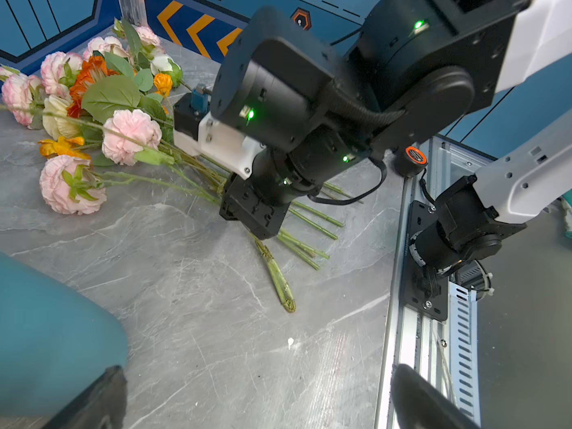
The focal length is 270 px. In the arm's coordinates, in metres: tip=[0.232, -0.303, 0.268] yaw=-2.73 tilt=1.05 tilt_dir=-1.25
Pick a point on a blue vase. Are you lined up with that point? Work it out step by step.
Blue vase: at (33, 343)
Going straight down, the gripper lands at: (221, 405)
Offset right in the image ~ -0.118 m
Offset up in the image ~ 0.024 m
Image right, in the arm's axes = (cos(yaw), sin(yaw)) = (cos(-2.73), sin(-2.73)) = (-0.916, -0.400)
Image up, in the arm's axes = (-sin(yaw), cos(yaw)) = (0.400, -0.916)
Move = offset right * image right + offset up * image up = -0.118 * (-0.916, -0.400) + 0.024 * (0.400, -0.916) = (0.118, 0.025) m
Goal = tip + move = (0.232, -0.303) + (0.118, 0.025) = (0.350, -0.278) m
Distance to move = sqrt(0.118**2 + 0.025**2) = 0.121 m
Lined up (within 0.02 m)? 0.121 >= 0.02, so no
